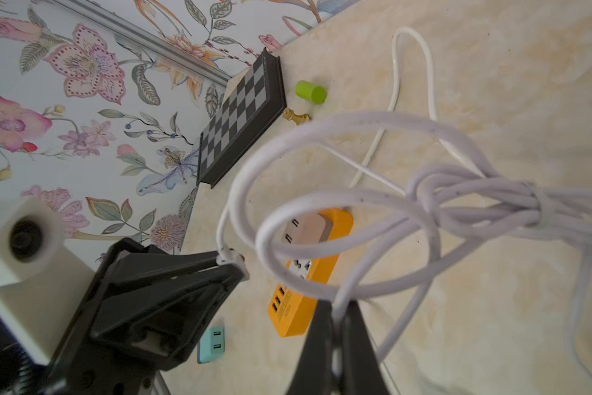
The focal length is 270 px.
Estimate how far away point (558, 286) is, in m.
0.191
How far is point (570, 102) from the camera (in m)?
0.215
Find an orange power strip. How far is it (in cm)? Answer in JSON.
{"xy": [289, 309], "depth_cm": 32.7}
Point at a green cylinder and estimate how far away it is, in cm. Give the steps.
Position in the image: (308, 91)
Endpoints: (295, 85), (326, 98)
Size in pixels = √((326 - 295)² + (98 - 85)²) = 34 px
Real size ≈ 5.9 cm
Distance from the camera = focal length × real size / size in pixels = 270 × 5.9 / 34 = 46.9 cm
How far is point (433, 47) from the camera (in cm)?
32.5
